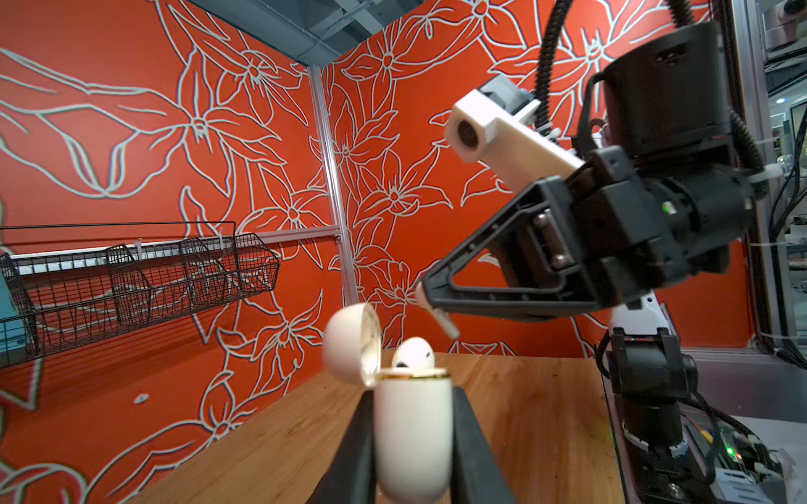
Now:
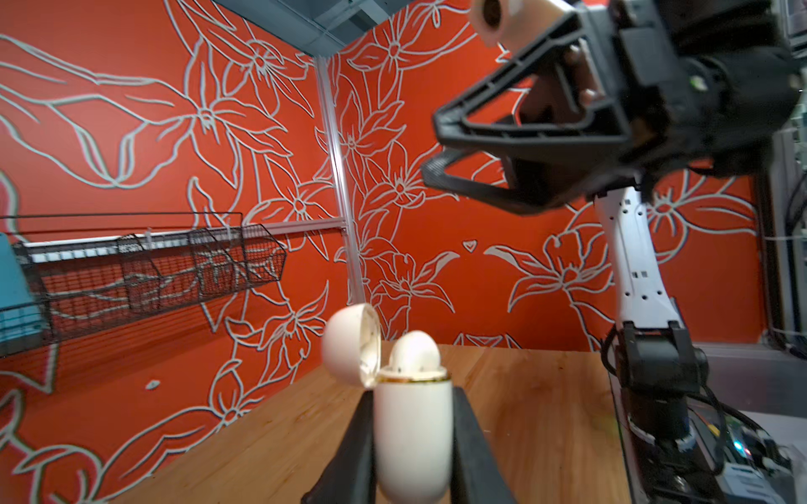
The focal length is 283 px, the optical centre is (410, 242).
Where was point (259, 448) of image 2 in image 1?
[251, 463]
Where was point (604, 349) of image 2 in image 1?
[598, 355]
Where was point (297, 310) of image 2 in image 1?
[290, 320]
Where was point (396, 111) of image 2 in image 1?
[390, 120]
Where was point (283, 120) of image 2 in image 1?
[277, 129]
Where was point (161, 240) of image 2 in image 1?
[152, 251]
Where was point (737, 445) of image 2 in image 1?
[729, 450]
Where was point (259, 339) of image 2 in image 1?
[252, 349]
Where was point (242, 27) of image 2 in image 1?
[236, 37]
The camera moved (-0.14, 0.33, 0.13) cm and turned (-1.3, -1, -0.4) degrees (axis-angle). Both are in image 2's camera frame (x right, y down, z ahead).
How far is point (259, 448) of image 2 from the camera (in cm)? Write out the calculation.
In image 1: (251, 463)
Lens distortion: small, but non-square pixels can throw off triangulation
Depth ≈ 51.7 cm
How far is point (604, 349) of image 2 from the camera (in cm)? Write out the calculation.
In image 1: (598, 355)
Lens distortion: small
Corrected for the turn = (598, 355) rotated by (1.3, 1, 0.4) degrees = (603, 350)
Disparity in x = 603 - 604 = -1 px, too small to triangulate
Depth ≈ 41.7 cm
